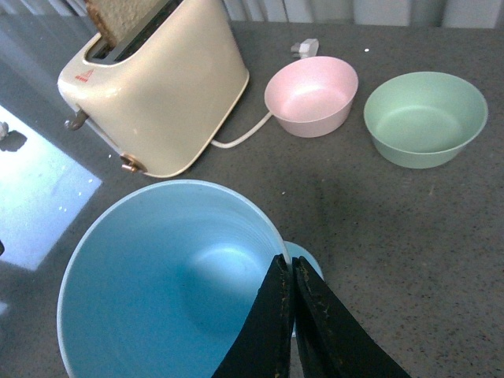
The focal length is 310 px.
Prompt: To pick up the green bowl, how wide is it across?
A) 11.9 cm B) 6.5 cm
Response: A

